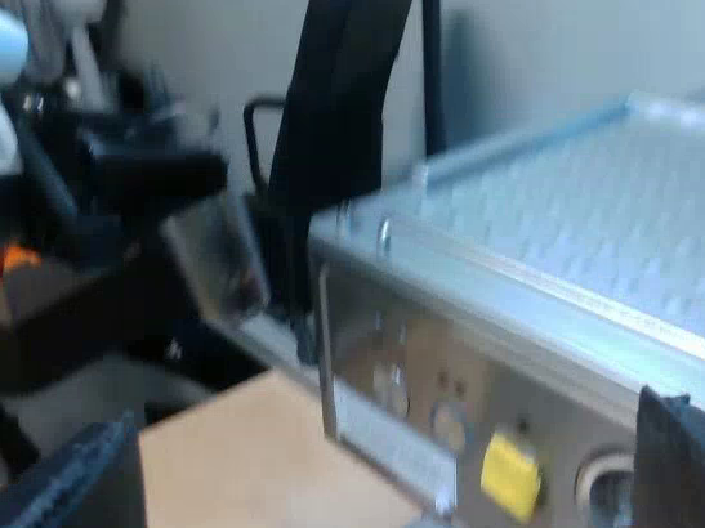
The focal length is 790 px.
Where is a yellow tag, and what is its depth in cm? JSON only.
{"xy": [512, 471], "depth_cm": 24.0}
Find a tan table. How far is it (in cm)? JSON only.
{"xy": [257, 484], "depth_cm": 64.2}
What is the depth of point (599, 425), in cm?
21.5
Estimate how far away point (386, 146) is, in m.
1.774
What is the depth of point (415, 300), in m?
0.257
